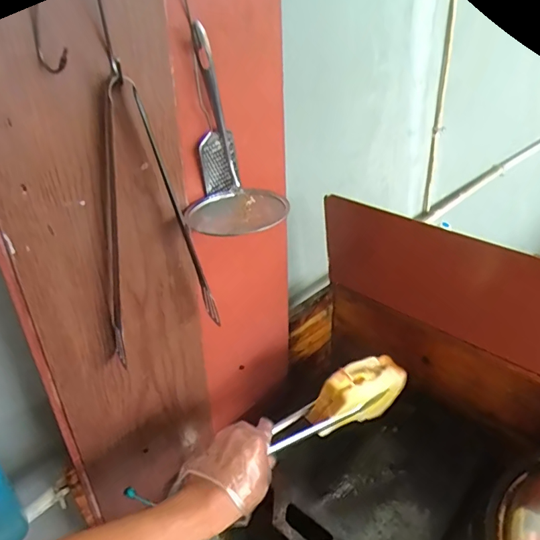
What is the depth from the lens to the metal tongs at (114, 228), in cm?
49.5
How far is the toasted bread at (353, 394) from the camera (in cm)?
68.4
